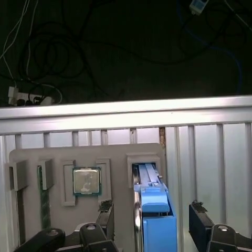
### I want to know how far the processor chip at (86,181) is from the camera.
About 263 millimeters from the camera.

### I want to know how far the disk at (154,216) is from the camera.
About 126 millimeters from the camera.

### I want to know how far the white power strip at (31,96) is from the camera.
About 1113 millimeters from the camera.

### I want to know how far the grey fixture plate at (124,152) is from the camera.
About 274 millimeters from the camera.

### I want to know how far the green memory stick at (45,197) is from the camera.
About 268 millimeters from the camera.

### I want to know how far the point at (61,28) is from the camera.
About 1106 millimeters from the camera.

